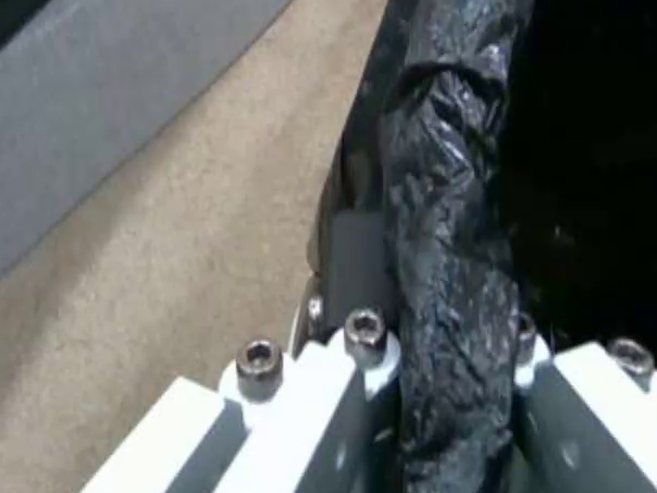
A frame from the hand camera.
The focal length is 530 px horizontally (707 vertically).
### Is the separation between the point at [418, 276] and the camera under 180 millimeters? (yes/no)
Yes.

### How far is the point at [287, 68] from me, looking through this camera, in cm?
Around 73.1 centimeters.

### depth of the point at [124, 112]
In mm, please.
Around 610 millimeters.

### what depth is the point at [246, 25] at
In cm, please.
Around 71.6 centimeters.

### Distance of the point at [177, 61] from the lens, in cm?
Around 64.0 centimeters.

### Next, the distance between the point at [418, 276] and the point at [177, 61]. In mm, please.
Around 603 millimeters.

